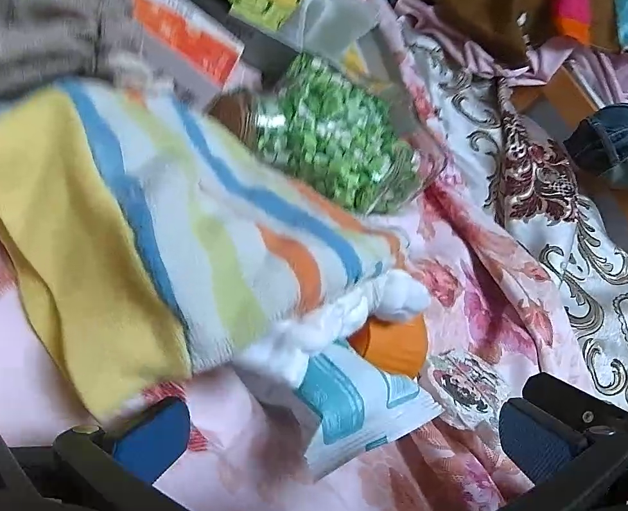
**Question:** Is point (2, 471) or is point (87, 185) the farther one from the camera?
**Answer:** point (87, 185)

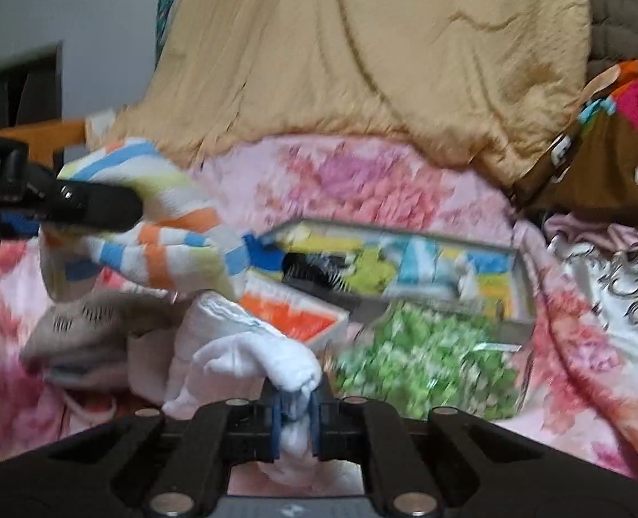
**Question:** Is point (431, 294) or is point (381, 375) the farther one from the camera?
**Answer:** point (431, 294)

